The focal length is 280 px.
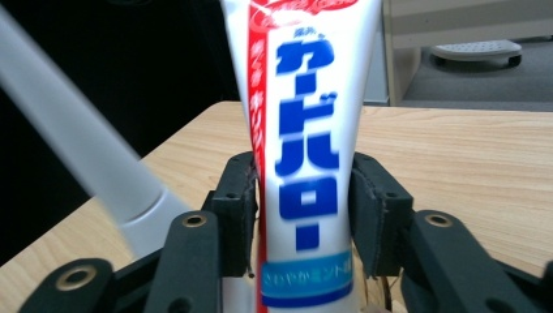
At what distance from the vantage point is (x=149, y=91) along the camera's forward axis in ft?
3.938

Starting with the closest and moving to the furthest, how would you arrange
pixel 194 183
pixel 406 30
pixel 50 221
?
pixel 194 183, pixel 50 221, pixel 406 30

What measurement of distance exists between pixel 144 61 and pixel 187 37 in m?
0.254

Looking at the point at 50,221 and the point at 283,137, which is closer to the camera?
the point at 283,137

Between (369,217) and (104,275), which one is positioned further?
(369,217)

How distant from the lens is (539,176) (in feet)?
0.728

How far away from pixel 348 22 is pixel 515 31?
127.4cm

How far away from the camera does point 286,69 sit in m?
0.086

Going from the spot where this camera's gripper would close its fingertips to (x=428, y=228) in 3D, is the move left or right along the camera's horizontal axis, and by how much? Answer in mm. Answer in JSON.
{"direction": "right", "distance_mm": 26}

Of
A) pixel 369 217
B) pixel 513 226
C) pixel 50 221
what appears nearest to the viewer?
pixel 369 217

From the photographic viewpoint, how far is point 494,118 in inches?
11.41

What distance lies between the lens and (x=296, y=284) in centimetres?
8.3

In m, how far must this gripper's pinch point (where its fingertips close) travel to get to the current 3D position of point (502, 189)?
0.203

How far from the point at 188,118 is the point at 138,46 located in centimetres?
37.3

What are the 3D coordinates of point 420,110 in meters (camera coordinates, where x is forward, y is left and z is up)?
(0.338, -0.173, 0.055)

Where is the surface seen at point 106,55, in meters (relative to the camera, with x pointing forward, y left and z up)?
(1.047, 0.631, 0.375)

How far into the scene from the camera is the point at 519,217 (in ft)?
0.658

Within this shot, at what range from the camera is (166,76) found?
1.253 meters

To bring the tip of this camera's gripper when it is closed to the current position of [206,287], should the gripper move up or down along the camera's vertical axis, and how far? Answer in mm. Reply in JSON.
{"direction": "down", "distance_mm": 17}

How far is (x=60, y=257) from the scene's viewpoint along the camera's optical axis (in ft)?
1.014

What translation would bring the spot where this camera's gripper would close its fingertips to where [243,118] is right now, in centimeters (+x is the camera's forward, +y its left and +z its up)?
(34.8, 6.2, 6.9)

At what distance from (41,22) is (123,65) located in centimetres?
26.6

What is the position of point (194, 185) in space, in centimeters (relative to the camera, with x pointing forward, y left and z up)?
(34.7, 9.9, -3.6)

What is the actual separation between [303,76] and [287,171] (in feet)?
0.095

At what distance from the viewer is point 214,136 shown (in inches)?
17.27

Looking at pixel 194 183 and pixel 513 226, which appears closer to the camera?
pixel 513 226

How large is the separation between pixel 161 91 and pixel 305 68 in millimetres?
1289
